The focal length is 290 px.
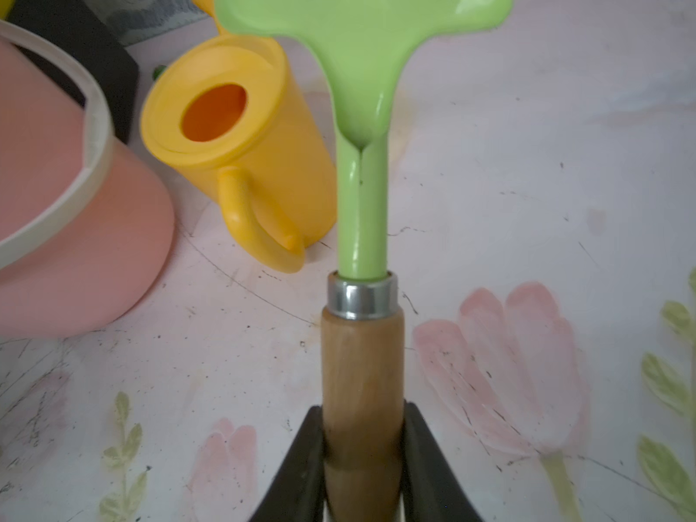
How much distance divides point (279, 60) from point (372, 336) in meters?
0.158

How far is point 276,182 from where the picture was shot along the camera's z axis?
18.2cm

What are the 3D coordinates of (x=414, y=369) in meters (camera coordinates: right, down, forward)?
(0.047, 0.071, 0.204)

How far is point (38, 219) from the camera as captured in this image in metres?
0.170

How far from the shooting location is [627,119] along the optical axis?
8.88 inches

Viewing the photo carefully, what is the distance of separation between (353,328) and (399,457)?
0.036 meters

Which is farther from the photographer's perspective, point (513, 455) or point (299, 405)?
point (299, 405)

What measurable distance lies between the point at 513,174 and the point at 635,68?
143mm

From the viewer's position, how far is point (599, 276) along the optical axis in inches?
7.63

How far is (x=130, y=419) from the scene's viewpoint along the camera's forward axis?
247mm

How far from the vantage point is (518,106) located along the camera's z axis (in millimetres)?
254

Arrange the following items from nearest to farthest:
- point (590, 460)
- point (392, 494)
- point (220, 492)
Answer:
1. point (392, 494)
2. point (590, 460)
3. point (220, 492)

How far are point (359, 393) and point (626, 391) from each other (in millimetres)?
196

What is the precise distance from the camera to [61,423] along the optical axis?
0.261 m

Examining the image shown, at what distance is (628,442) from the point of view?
0.162 metres

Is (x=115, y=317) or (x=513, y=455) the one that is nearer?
(x=513, y=455)

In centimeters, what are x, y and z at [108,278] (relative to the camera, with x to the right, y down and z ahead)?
(-18.6, 1.2, 23.6)
